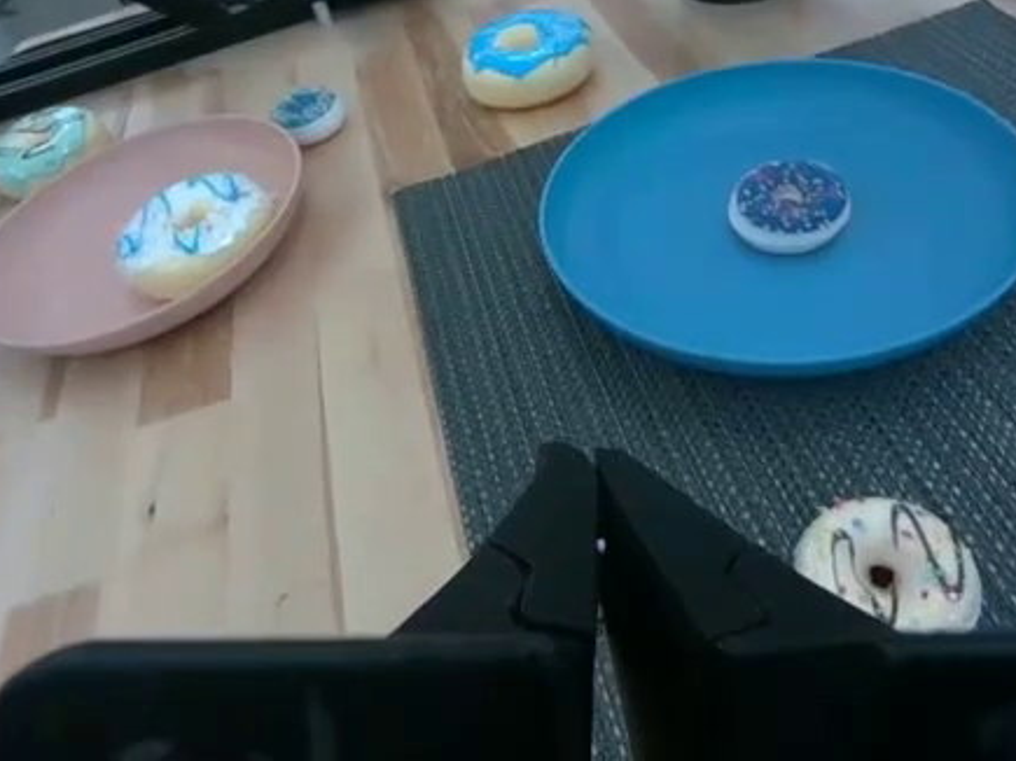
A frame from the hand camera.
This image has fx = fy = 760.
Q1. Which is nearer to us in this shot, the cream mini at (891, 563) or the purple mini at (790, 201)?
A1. That's the cream mini.

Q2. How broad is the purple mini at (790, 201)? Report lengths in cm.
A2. Best guess: 4.9 cm.

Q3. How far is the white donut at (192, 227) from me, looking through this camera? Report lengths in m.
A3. 0.373 m.

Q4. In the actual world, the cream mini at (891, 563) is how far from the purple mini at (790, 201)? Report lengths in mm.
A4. Roughly 163 mm in a straight line.

